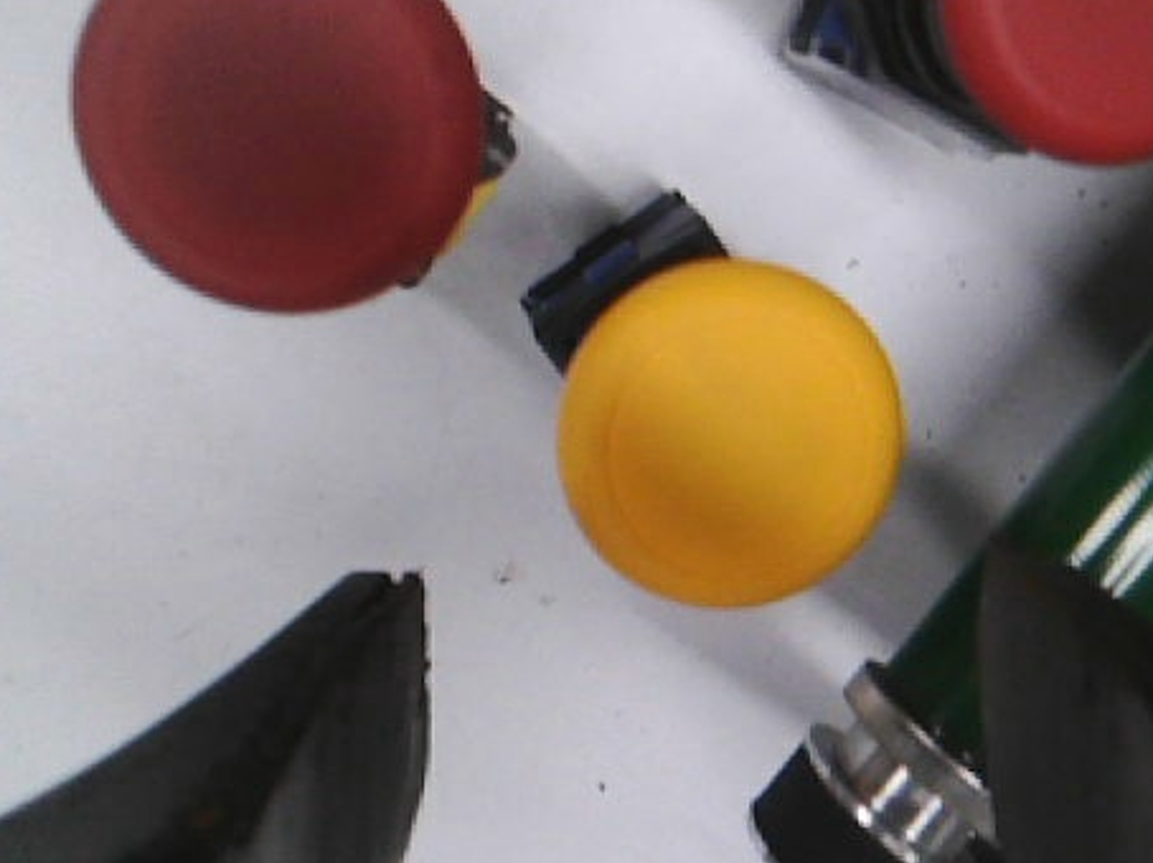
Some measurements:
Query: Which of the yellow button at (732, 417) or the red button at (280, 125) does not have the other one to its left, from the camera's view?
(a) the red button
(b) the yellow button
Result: a
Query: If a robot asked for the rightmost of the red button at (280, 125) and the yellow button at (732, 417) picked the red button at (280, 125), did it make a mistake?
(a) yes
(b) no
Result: a
